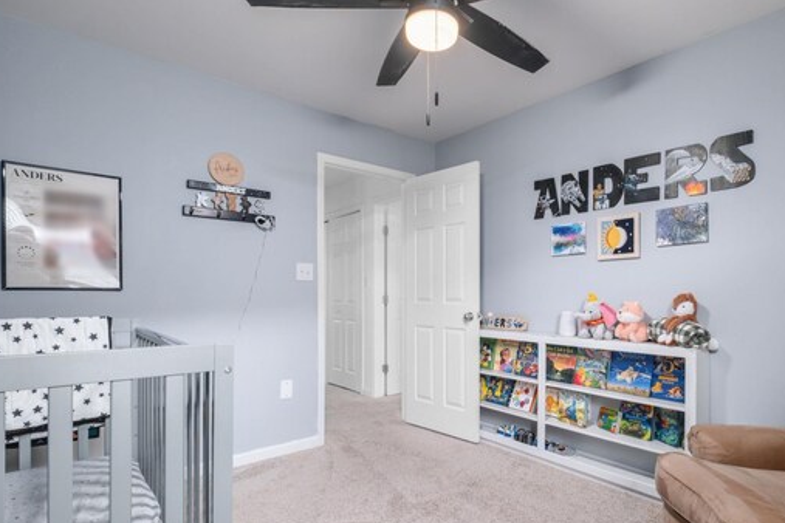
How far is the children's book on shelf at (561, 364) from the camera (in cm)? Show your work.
Edge pixels: (561, 346), (561, 382)
True span ≈ 23.0 cm
Apparent span = 382 - 346 = 36 px
Focal length ≈ 430 px
Depth = focal length * true span / apparent span = 430 * 23.0 / 36 = 274.7 cm
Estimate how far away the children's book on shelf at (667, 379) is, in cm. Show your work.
Edge pixels: (668, 357), (668, 401)
True span ≈ 23.3 cm
Apparent span = 401 - 357 = 44 px
Depth = focal length * true span / apparent span = 430 * 23.3 / 44 = 227.7 cm
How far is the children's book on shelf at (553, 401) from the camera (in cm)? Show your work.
Edge pixels: (553, 388), (552, 418)
True span ≈ 19.2 cm
Apparent span = sqrt((553 - 552)^2 + (418 - 388)^2) = 30 px
Depth = focal length * true span / apparent span = 430 * 19.2 / 30 = 275.2 cm
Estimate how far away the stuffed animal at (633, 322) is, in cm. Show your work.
Edge pixels: (631, 301), (631, 342)
True span ≈ 23.3 cm
Apparent span = 342 - 301 = 41 px
Depth = focal length * true span / apparent span = 430 * 23.3 / 41 = 244.4 cm
